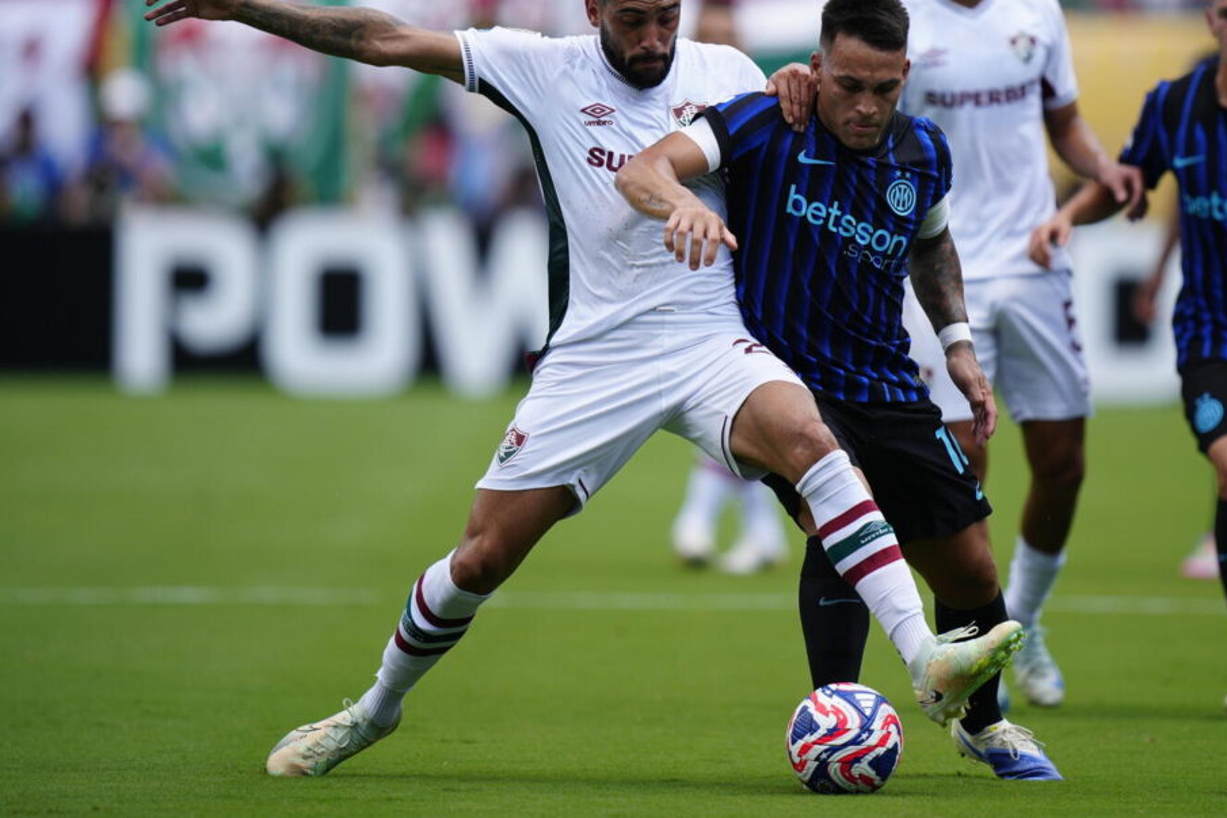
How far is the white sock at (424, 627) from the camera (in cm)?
3030.0
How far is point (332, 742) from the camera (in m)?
30.348
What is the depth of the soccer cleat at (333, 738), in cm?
3040.0
